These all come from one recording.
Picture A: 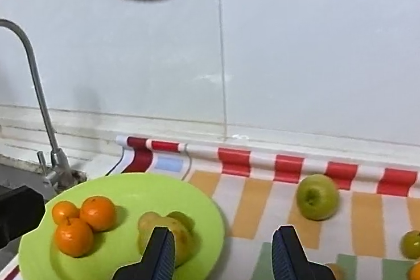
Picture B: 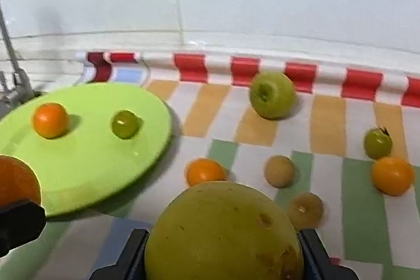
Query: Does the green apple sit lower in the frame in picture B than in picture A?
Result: No.
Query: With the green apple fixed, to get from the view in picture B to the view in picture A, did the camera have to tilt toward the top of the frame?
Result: Yes.
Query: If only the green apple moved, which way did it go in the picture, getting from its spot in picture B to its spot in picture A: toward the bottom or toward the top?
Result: Toward the bottom.
